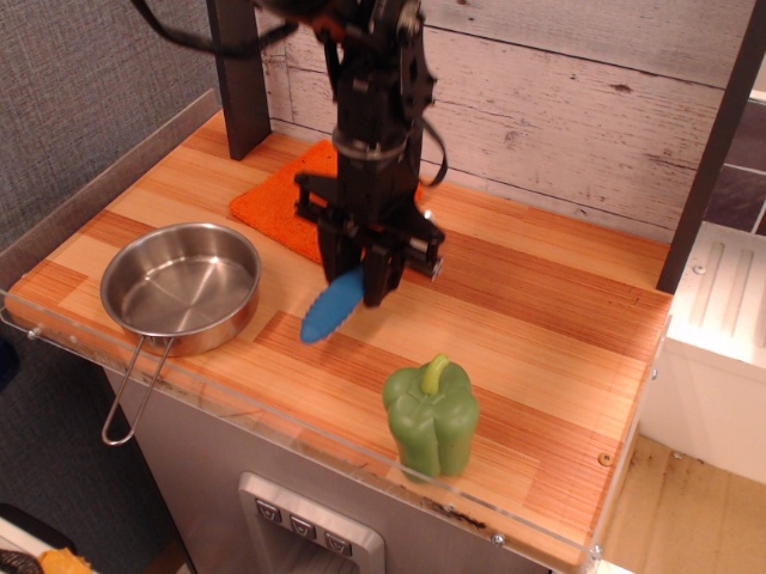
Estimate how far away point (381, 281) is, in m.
0.428
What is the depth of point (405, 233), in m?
0.404
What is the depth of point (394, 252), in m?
0.416
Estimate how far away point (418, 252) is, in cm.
41.6
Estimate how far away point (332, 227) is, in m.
0.430
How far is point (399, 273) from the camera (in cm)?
45.1
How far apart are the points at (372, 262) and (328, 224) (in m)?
0.035
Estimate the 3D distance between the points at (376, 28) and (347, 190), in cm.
10.9
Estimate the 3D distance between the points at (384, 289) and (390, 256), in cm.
2.8
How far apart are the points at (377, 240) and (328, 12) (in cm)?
16.2
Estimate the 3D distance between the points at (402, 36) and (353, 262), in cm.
16.8
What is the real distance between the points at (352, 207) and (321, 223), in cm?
2.8
